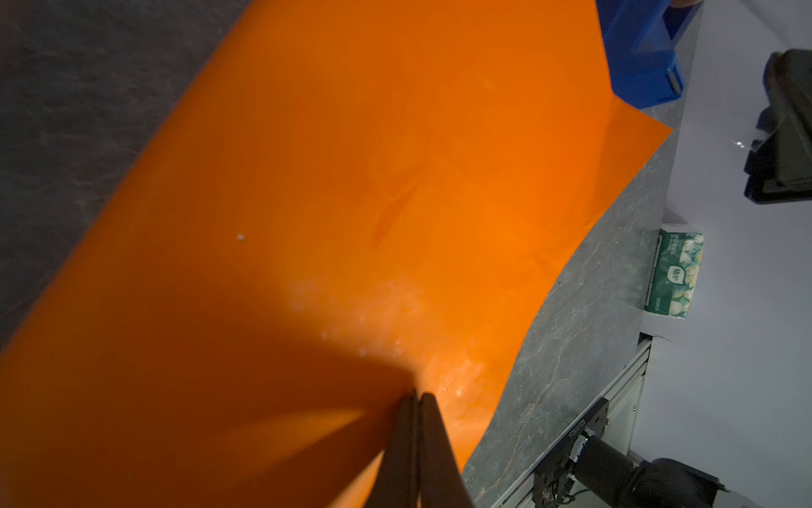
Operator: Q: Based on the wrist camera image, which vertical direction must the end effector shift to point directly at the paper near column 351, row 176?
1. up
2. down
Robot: 1.
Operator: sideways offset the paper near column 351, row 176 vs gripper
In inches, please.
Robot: Left 0.5 in.
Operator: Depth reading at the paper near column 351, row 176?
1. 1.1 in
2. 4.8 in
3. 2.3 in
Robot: 3.
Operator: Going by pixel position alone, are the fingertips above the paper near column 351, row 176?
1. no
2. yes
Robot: 1.
